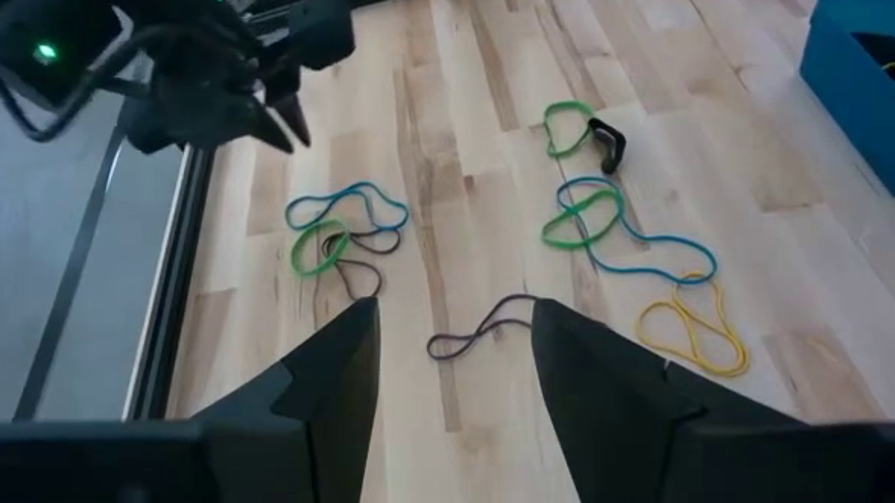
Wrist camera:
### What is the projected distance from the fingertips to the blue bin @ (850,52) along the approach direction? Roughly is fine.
Along where the gripper points, the separation between its tips and the blue bin @ (850,52) is 29 centimetres.

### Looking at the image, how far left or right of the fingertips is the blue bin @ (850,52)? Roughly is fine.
The lateral move that lines the hand up with the blue bin @ (850,52) is 32 centimetres to the right.

